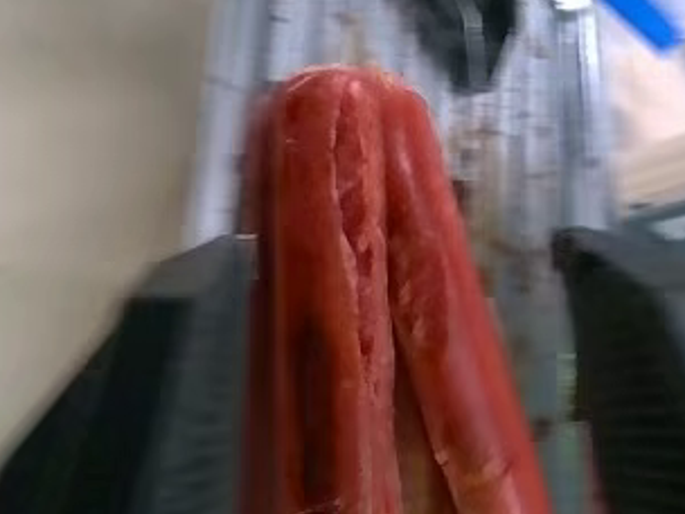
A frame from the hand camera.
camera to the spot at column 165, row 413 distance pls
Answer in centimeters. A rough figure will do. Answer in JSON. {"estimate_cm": 7}
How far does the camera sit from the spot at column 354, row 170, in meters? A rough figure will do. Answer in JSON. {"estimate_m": 0.13}
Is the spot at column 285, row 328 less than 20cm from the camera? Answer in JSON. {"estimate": true}
